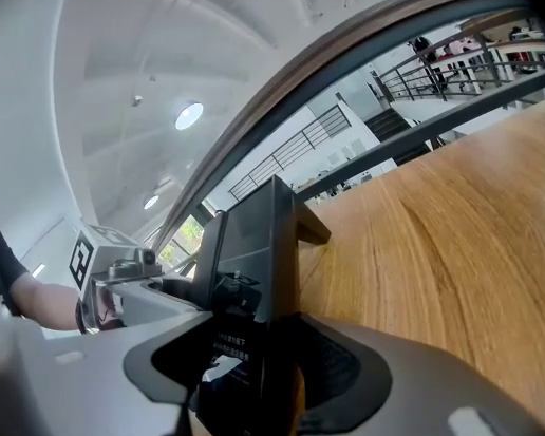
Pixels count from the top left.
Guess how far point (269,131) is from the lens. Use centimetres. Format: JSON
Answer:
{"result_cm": 31.5}
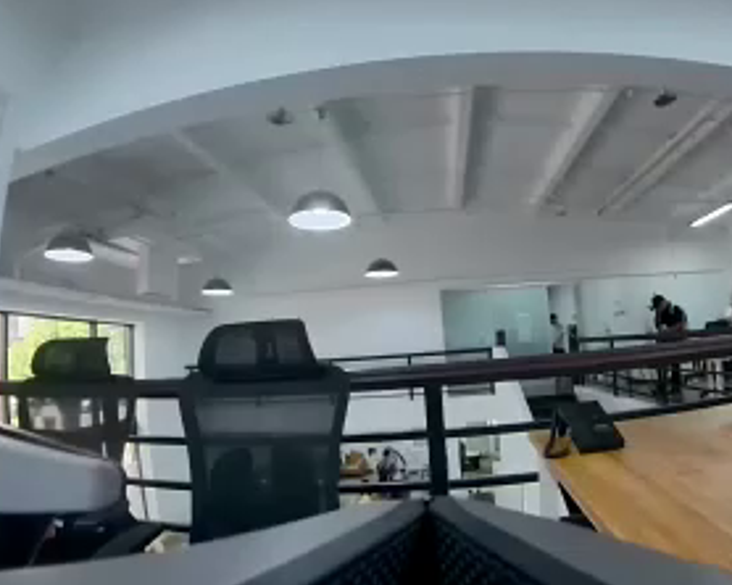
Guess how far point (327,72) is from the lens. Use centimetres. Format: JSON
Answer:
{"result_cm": 147.7}
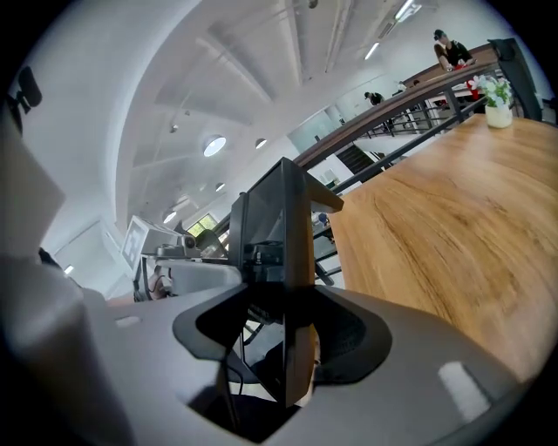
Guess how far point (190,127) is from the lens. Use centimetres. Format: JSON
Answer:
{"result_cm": 267.9}
